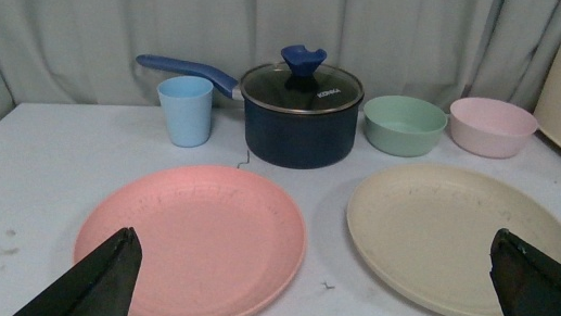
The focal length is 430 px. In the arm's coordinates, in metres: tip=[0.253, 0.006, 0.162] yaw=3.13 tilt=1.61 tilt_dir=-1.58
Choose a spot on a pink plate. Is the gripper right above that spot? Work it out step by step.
Pink plate: at (196, 244)
Going straight down, the gripper lands: below the image
Gap right in the image ≈ -0.072 m
Gap up in the image ≈ 0.270 m
Image right, in the arm's axes = (cos(yaw), sin(yaw)) = (cos(3.13), sin(3.13)) = (-1.000, 0.012)
Image up, in the arm's axes = (-sin(yaw), cos(yaw)) = (-0.012, -1.000)
Move = gap right × image right + gap up × image up = -0.072 × (-1.000, 0.012) + 0.270 × (-0.012, -1.000) = (0.069, -0.271) m
Goal = tip + move = (0.253, 0.006) + (0.069, -0.271) = (0.322, -0.265) m
Distance to move = √(0.069² + (-0.271)²) = 0.280 m
Lined up (within 0.02 m)? 0.280 ≥ 0.02, so no
